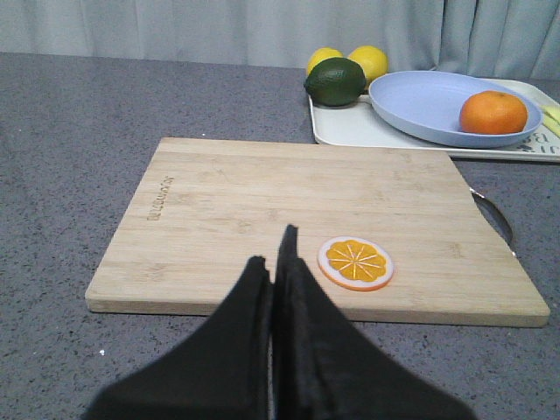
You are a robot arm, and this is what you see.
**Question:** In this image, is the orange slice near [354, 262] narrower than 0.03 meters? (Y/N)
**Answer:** N.

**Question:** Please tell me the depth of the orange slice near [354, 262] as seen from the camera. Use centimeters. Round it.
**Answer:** 33

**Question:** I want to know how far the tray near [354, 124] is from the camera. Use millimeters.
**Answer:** 581

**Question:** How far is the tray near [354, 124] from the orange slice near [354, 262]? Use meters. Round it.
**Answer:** 0.29

